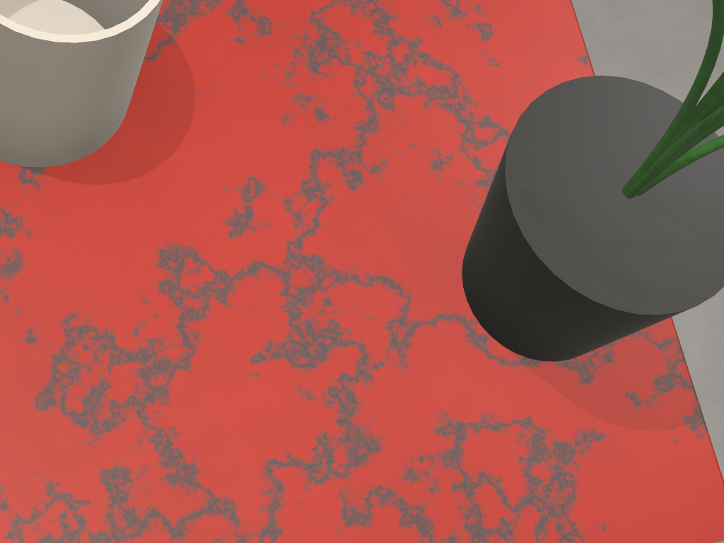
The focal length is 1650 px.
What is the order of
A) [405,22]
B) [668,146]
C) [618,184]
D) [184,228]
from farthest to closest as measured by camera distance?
[405,22], [184,228], [618,184], [668,146]

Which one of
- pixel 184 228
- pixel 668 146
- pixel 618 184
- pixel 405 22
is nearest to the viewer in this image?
pixel 668 146

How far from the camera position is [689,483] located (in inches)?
25.30

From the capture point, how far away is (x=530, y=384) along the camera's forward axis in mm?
640

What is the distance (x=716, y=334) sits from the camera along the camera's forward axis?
1474mm

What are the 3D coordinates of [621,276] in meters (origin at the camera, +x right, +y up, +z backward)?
(0.090, -0.002, -0.570)

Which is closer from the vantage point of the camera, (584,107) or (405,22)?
(584,107)

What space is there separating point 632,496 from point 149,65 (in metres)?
0.252

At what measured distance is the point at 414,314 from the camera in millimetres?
638

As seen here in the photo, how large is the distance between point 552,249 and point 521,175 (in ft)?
0.095

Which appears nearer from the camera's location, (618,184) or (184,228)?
(618,184)

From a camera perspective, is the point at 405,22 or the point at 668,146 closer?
the point at 668,146

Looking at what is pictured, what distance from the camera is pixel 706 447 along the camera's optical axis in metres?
0.651

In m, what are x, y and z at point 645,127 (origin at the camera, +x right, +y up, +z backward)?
(0.103, 0.052, -0.598)

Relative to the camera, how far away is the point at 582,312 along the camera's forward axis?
57.7cm

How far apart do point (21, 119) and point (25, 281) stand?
0.194 ft

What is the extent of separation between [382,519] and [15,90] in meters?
0.202

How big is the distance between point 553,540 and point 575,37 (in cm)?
22.5

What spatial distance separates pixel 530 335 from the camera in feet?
2.032

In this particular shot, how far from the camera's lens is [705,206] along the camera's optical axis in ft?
1.942

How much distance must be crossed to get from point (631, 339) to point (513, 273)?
9.4 cm

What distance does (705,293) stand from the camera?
22.72 inches

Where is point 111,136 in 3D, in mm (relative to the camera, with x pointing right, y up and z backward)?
(-96, 52, -631)
